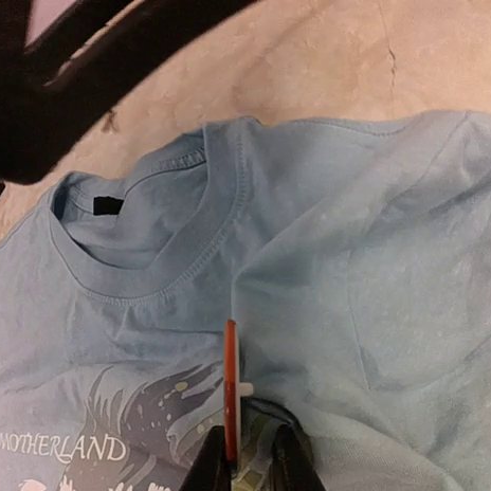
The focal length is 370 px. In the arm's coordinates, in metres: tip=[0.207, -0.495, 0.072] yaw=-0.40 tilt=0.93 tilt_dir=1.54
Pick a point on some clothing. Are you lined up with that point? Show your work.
Clothing: pixel (383, 266)
Spot straight below the gripper: (304, 426)
Offset right in the picture ≈ 0.036 m
Offset up in the picture ≈ 0.063 m
Picture right, in the arm's axes = (cos(yaw), sin(yaw)) = (cos(-0.40), sin(-0.40)) = (0.921, -0.389)
Picture up, in the arm's axes = (-sin(yaw), cos(yaw)) = (0.389, 0.921)
Move = offset right * picture right + offset up * picture up = 0.036 * (0.921, -0.389) + 0.063 * (0.389, 0.921) = (0.058, 0.044) m
Goal = tip + move = (0.207, -0.495) + (0.058, 0.044) = (0.265, -0.451) m
Distance to move = sqrt(0.058^2 + 0.044^2) = 0.073 m
Lined up (within 0.02 m)? 0.073 >= 0.02, so no
